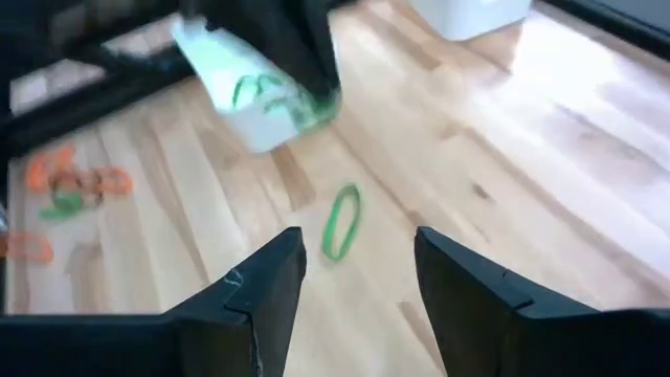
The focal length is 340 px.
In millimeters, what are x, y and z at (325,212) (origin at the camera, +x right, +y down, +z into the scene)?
(-8, 25, 339)

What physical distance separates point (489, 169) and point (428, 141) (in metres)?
0.07

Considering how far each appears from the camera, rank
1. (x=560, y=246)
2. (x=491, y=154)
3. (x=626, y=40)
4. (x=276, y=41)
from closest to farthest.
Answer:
(x=276, y=41), (x=560, y=246), (x=491, y=154), (x=626, y=40)

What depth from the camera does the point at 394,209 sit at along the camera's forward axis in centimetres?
32.8

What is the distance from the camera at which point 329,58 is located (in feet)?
0.57

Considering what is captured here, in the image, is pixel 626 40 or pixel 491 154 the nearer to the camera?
pixel 491 154

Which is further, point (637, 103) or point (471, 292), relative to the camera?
point (637, 103)

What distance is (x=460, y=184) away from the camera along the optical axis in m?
0.33

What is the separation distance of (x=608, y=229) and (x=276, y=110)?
323 mm

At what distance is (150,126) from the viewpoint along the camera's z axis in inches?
17.67

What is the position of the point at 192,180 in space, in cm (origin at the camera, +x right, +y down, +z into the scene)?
(-15.9, -0.7, 38.5)

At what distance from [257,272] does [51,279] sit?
15.16 inches

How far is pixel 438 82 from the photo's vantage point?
41.6cm

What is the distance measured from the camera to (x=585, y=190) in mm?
312

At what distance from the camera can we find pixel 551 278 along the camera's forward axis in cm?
27.5

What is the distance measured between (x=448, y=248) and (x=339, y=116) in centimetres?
33.5

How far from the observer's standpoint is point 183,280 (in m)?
0.32

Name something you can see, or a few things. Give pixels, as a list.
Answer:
- green-band basket (257, 100)
